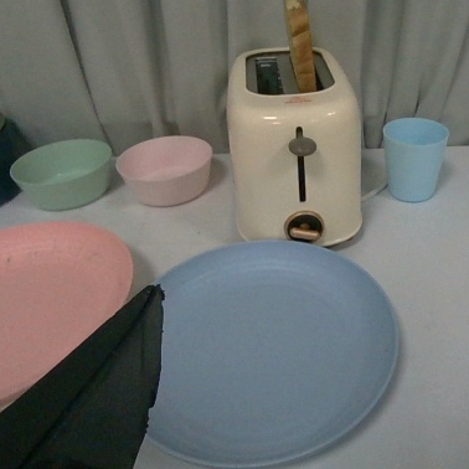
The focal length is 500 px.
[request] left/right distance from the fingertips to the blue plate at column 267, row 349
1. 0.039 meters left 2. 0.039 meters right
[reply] 1
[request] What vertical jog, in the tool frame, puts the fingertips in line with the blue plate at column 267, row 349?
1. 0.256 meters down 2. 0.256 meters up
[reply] 1
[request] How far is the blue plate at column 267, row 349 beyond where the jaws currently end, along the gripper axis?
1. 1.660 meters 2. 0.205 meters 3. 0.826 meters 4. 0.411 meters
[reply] 2
